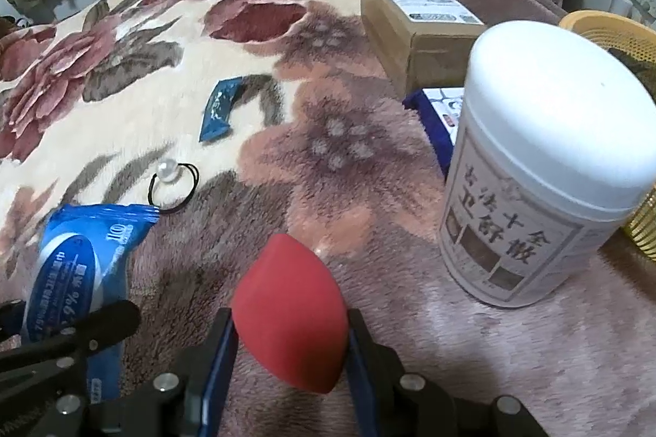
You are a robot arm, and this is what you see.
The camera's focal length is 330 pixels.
Edge to edge, the red teardrop makeup sponge spans 41 millimetres.
The actual distance between the white jar at column 560, row 146 and the red teardrop makeup sponge at column 288, row 305 is close to 104 millimetres.
Relative to the camera, the red teardrop makeup sponge sits at a depth of 100 millimetres.
Between the white jar and the blue snack packet at column 87, row 244, the object deeper in the scene is the blue snack packet.
